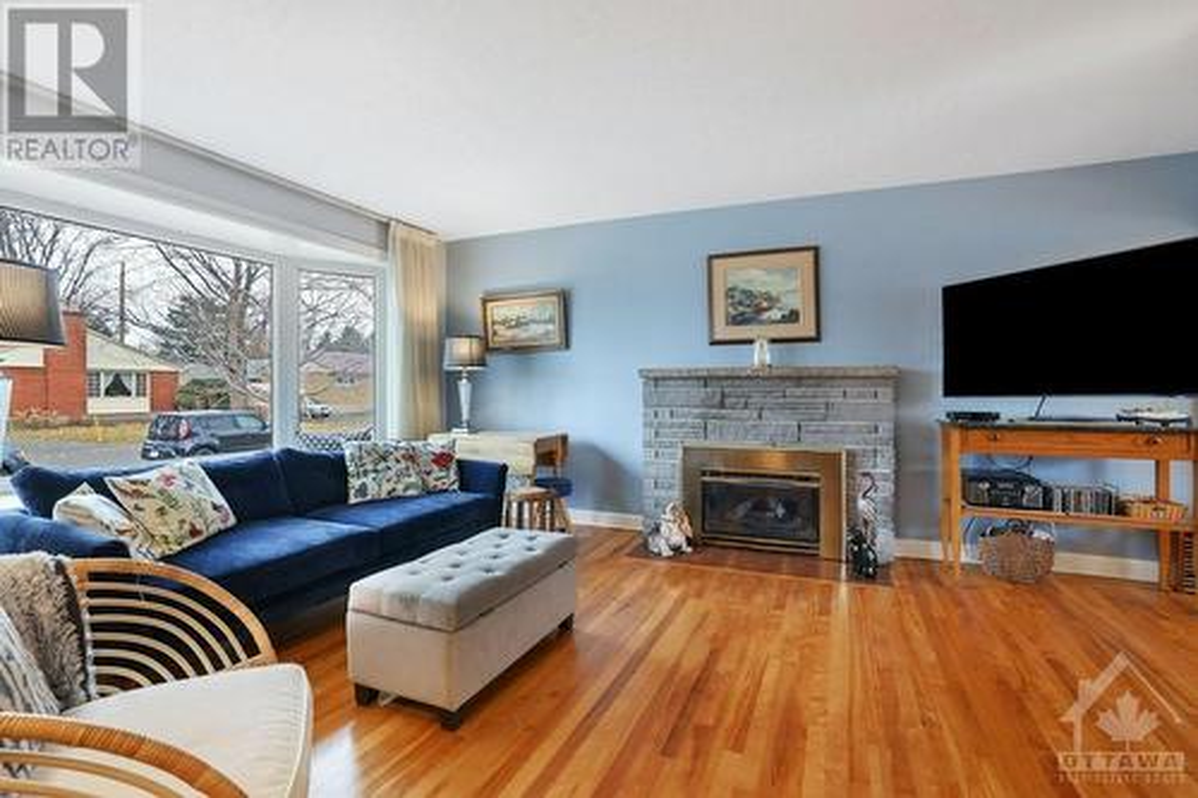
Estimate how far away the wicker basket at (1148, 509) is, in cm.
268.0
